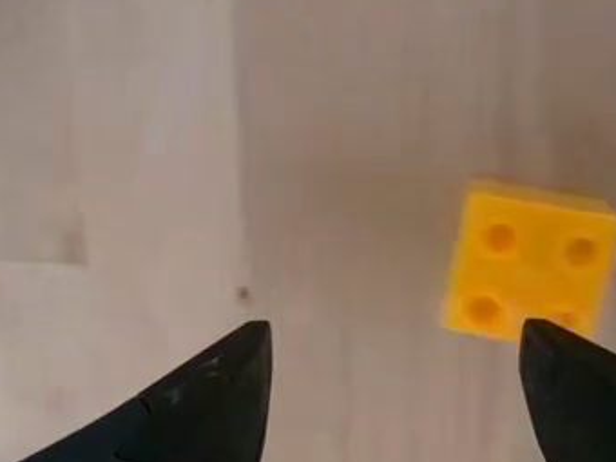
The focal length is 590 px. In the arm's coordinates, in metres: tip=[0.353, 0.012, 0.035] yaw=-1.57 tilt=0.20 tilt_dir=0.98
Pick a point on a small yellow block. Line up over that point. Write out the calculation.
Small yellow block: at (531, 261)
Spot straight below the gripper: (415, 292)
Gap right in the picture ≈ 0.025 m
Gap up in the picture ≈ 0.015 m
Picture right, in the arm's axes = (cos(yaw), sin(yaw)) = (cos(-1.57), sin(-1.57)) = (0.001, -1.000)
Picture up, in the arm's axes = (-sin(yaw), cos(yaw)) = (1.000, 0.001)
Move = gap right · picture right + gap up · picture up = 0.025 · (0.001, -1.000) + 0.015 · (1.000, 0.001) = (0.015, -0.025) m
Goal = tip + move = (0.353, 0.012) + (0.015, -0.025) = (0.368, -0.013) m
Distance to move = √(0.015² + (-0.025)²) = 0.029 m
Lined up before moving (within 0.02 m)? 0.029 ≥ 0.02, so no
